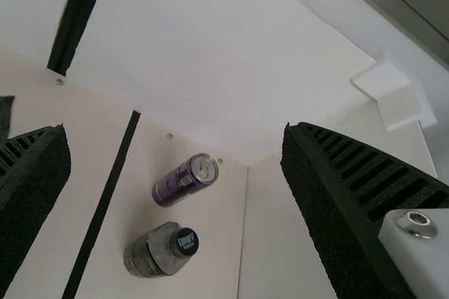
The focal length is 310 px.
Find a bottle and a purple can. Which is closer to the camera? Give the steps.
Bottle: at (161, 251), depth ≈ 44.1 cm
Purple can: at (199, 172), depth ≈ 51.8 cm
Depths: 44.1 < 51.8
Closer: bottle
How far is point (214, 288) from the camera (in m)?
0.593
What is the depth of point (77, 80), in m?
0.642
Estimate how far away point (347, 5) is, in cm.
58.0
